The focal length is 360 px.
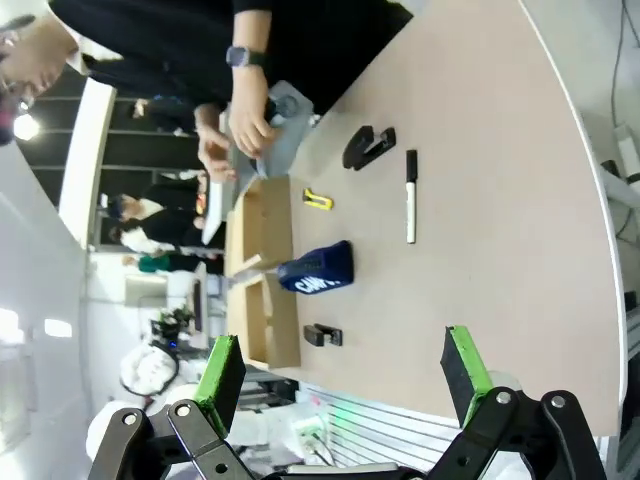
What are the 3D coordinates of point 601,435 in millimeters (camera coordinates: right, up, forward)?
(271, -180, 241)

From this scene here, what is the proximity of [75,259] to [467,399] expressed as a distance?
227.77 inches

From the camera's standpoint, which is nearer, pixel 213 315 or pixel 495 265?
pixel 495 265

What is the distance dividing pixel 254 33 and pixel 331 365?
2.179 feet

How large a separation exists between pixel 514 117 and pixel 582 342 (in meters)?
0.252

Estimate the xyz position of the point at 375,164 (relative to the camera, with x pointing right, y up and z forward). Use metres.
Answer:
(0.096, 0.145, 0.613)

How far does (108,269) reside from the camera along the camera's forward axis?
5.200 m

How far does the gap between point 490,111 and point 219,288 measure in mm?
5204

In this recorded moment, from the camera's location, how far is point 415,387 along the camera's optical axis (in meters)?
0.501

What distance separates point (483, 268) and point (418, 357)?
17.3 cm

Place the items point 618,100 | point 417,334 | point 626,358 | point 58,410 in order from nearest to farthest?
point 626,358 < point 417,334 < point 618,100 < point 58,410

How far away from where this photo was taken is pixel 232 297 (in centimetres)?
115.8

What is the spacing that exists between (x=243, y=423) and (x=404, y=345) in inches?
26.50

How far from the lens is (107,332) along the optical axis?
196.21 inches

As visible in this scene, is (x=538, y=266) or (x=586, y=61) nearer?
(x=538, y=266)

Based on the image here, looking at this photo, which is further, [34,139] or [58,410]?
[34,139]

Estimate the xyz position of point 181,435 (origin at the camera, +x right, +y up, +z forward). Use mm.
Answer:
(-37, -50, 83)

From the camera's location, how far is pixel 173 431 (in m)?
0.088

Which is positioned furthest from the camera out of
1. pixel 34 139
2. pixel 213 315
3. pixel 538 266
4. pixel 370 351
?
pixel 34 139

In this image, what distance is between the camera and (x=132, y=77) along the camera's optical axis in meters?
0.676

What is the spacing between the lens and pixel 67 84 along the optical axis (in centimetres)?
436.8

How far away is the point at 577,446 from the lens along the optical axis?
65 mm

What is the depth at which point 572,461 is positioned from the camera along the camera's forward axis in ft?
0.201
